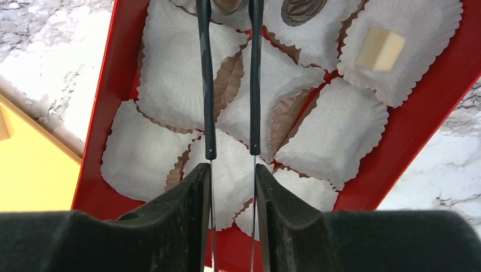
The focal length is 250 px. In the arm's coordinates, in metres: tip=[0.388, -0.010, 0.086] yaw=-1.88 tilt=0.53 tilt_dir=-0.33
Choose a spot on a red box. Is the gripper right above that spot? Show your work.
Red box: at (416, 118)
Spot straight below the gripper: (234, 140)
Error right in the picture ≈ 0.126 m
Error up in the picture ≈ 0.022 m
Picture right, in the arm's axes = (cos(yaw), sin(yaw)) = (cos(-1.88), sin(-1.88)) = (-0.304, -0.953)
Picture up, in the arm's axes = (-sin(yaw), cos(yaw)) = (0.953, -0.304)
Move = error right * picture right + error up * picture up = 0.126 * (-0.304, -0.953) + 0.022 * (0.953, -0.304) = (-0.017, -0.127) m
New position = tip + move = (0.388, -0.010) + (-0.017, -0.127) = (0.371, -0.137) m
Length of the move = sqrt((-0.017)^2 + (-0.127)^2) = 0.128 m
Lined up (within 0.02 m)? 0.128 >= 0.02, so no
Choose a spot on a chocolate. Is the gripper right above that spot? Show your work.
Chocolate: at (296, 14)
Spot straight below the gripper: (234, 140)
Error right in the picture ≈ 0.044 m
Error up in the picture ≈ 0.091 m
Picture right, in the arm's axes = (cos(yaw), sin(yaw)) = (cos(-1.88), sin(-1.88)) = (-0.304, -0.953)
Picture up, in the arm's axes = (-sin(yaw), cos(yaw)) = (0.953, -0.304)
Move = error right * picture right + error up * picture up = 0.044 * (-0.304, -0.953) + 0.091 * (0.953, -0.304) = (0.073, -0.070) m
New position = tip + move = (0.388, -0.010) + (0.073, -0.070) = (0.461, -0.080) m
Length of the move = sqrt(0.073^2 + (-0.070)^2) = 0.101 m
Lined up (within 0.02 m)? 0.101 >= 0.02, so no
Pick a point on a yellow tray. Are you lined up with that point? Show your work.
Yellow tray: at (39, 162)
Spot straight below the gripper: (234, 140)
Error right in the picture ≈ -0.176 m
Error up in the picture ≈ -0.026 m
Picture right, in the arm's axes = (cos(yaw), sin(yaw)) = (cos(-1.88), sin(-1.88)) = (-0.304, -0.953)
Picture up, in the arm's axes = (-sin(yaw), cos(yaw)) = (0.953, -0.304)
Move = error right * picture right + error up * picture up = -0.176 * (-0.304, -0.953) + (-0.026) * (0.953, -0.304) = (0.029, 0.176) m
New position = tip + move = (0.388, -0.010) + (0.029, 0.176) = (0.417, 0.166) m
Length of the move = sqrt(0.029^2 + 0.176^2) = 0.178 m
Lined up (within 0.02 m)? 0.178 >= 0.02, so no
